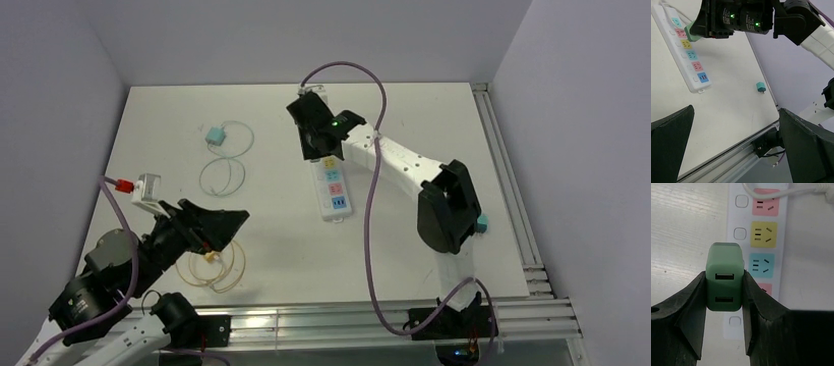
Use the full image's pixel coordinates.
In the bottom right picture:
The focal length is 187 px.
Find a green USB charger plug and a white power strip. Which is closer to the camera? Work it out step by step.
Green USB charger plug: at (724, 277), depth ≈ 12.8 cm
White power strip: at (765, 234), depth ≈ 24.5 cm
Depths: 12.8 < 24.5
Answer: green USB charger plug
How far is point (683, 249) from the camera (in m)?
0.280
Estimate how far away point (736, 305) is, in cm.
8.1
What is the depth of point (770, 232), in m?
0.244
